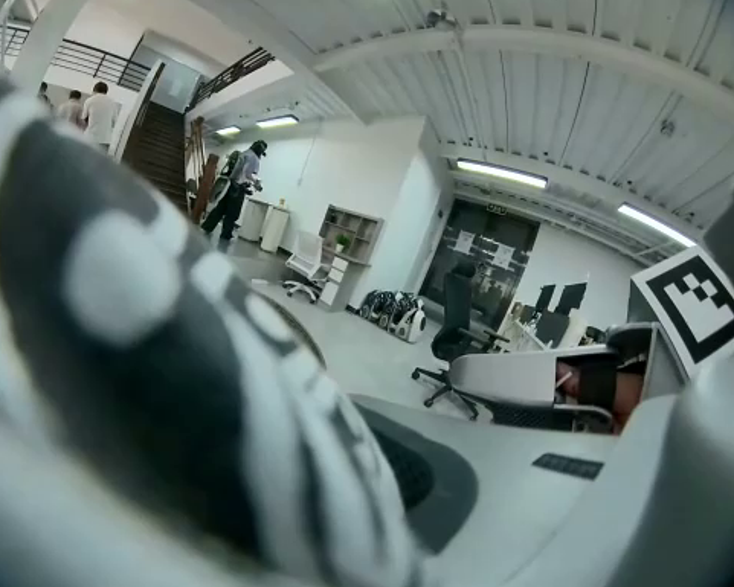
> So how far away from us is the spot at (508, 192) in this picture? [cm]
383
> Depth estimate for the spot at (327, 170), please. [cm]
319
> distance from camera to the spot at (356, 356)? [cm]
194
> Looking at this photo, what's the depth of the spot at (347, 89)? [cm]
228
> From the camera's point of view, which is nearer: the spot at (450, 84) or the spot at (432, 325)?
spot at (450, 84)
